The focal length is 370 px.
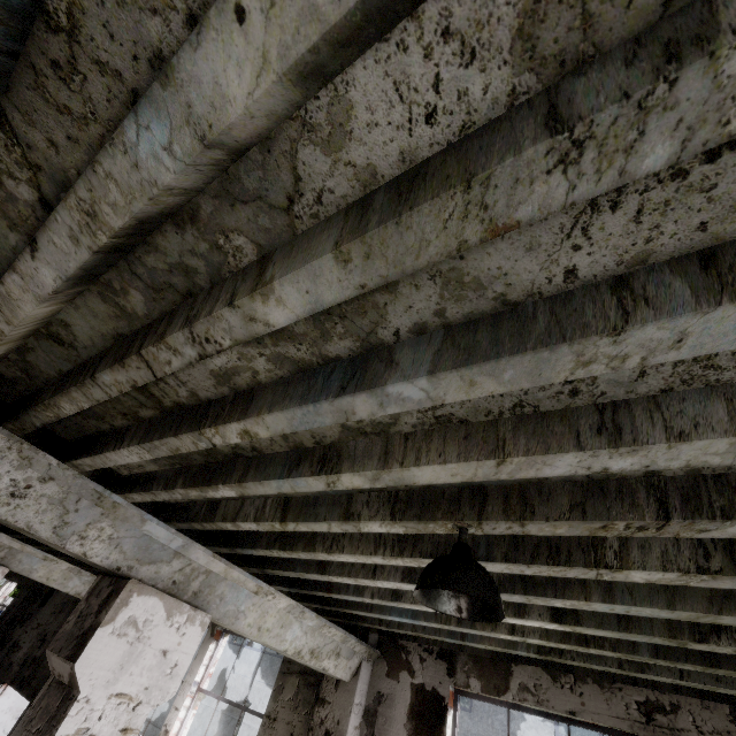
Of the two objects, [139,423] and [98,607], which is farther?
[98,607]

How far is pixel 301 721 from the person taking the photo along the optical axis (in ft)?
15.2

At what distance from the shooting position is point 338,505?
97.6 inches

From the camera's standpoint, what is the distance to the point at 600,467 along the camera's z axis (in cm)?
137

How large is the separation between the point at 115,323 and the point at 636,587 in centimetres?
324

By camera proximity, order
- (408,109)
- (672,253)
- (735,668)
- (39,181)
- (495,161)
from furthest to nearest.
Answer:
(735,668)
(39,181)
(672,253)
(408,109)
(495,161)

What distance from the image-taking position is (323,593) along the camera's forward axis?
4.00 m

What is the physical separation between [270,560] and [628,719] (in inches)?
140

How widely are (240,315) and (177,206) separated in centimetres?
40

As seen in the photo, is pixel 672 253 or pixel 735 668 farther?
pixel 735 668

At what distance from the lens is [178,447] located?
2.26 metres

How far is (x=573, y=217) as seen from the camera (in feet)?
3.16

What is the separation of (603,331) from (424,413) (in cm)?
84

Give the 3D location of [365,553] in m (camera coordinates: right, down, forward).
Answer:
(-0.02, 1.39, 2.76)

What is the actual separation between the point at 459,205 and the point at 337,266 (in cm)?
37

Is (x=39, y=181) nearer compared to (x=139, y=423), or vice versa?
(x=39, y=181)

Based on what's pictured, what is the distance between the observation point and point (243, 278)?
1.31 meters

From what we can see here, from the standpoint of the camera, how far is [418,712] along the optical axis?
13.3 feet

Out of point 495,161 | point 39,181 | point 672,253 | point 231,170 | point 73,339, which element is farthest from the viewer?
point 73,339

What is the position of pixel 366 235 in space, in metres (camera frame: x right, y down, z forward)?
(0.00, -0.35, 0.97)

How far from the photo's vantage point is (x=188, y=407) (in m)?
2.21

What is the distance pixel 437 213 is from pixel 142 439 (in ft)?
7.81

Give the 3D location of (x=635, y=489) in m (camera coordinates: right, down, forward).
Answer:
(1.16, 0.53, 1.60)
